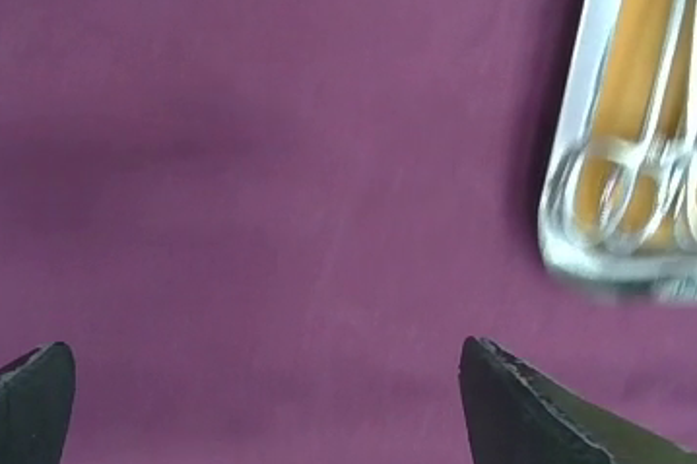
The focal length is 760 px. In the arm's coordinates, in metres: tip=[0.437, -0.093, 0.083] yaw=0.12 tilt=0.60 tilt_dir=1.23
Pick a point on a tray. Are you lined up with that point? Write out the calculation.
Tray: pixel (589, 101)
Spot straight below the gripper: (207, 242)
Error right in the image: about 0.112 m
Error up in the image: about 0.036 m
Image right, in the arm's axes = (cos(yaw), sin(yaw)) = (cos(0.12), sin(0.12)) = (0.993, 0.120)
Image up, in the arm's axes = (-sin(yaw), cos(yaw)) = (-0.120, 0.993)
Move = error right * image right + error up * image up = 0.112 * (0.993, 0.120) + 0.036 * (-0.120, 0.993) = (0.107, 0.049) m
Target = tip + move = (0.437, -0.093) + (0.107, 0.049) = (0.544, -0.044) m
Distance to move = sqrt(0.107^2 + 0.049^2) = 0.118 m
Lined up (within 0.02 m)? 0.118 >= 0.02, so no
